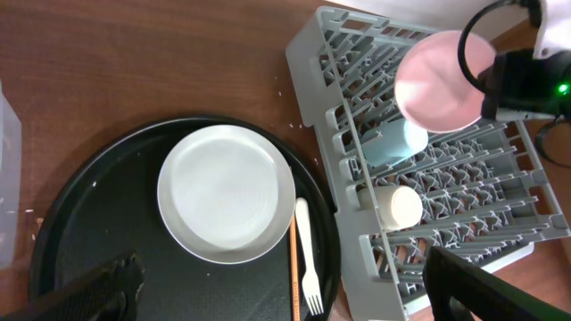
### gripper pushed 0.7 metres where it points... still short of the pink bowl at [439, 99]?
No

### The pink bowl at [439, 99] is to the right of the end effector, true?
Yes

